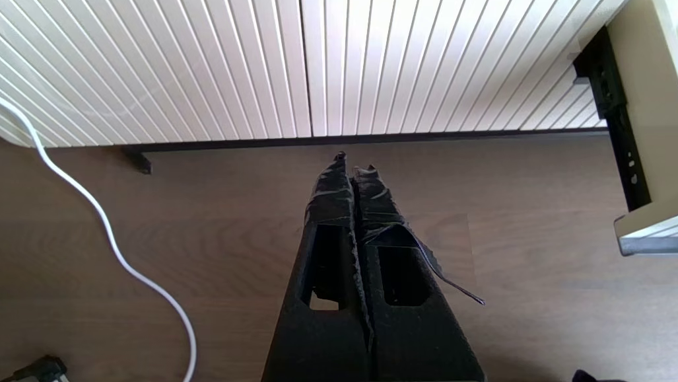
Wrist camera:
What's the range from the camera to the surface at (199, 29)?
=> In camera coordinates, the surface at (199, 29) has a depth of 14.9in.
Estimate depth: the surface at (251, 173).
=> In this image, the depth of the surface at (251, 173) is roughly 29.3in.
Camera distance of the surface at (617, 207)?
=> The surface at (617, 207) has a depth from the camera of 29.2in.
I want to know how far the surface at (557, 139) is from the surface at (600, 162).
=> Measured point to point, the surface at (557, 139) and the surface at (600, 162) are 3.1in apart.
